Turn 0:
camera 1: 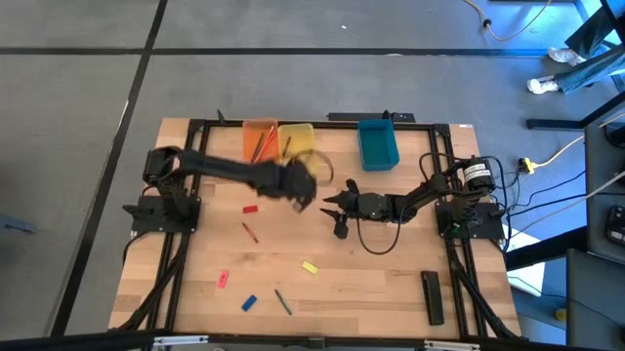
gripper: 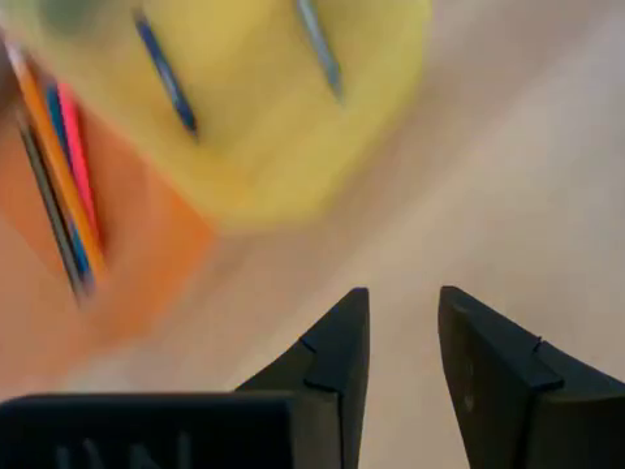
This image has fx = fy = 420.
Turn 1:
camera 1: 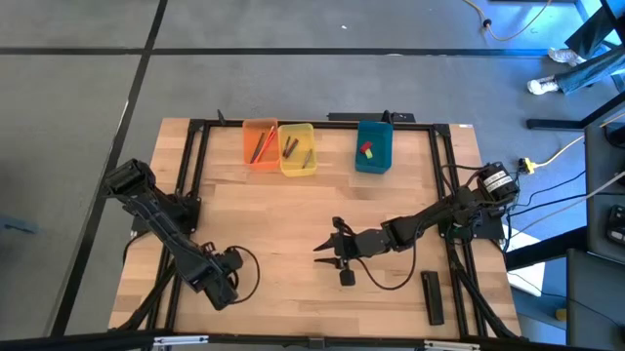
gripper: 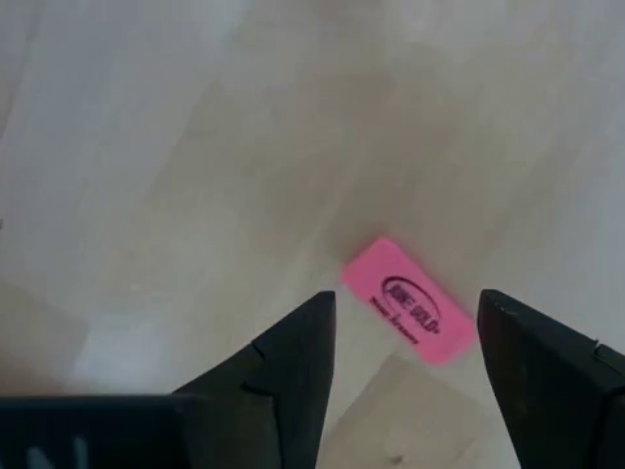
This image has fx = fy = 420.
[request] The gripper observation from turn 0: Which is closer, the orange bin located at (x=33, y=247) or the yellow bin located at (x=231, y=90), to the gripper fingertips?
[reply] That would be the yellow bin.
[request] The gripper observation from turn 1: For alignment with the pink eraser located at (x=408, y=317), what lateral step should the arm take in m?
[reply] For the pink eraser located at (x=408, y=317): 0.004 m right.
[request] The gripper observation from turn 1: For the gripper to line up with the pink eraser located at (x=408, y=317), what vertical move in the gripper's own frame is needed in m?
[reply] That's 0.014 m down, gripper frame.
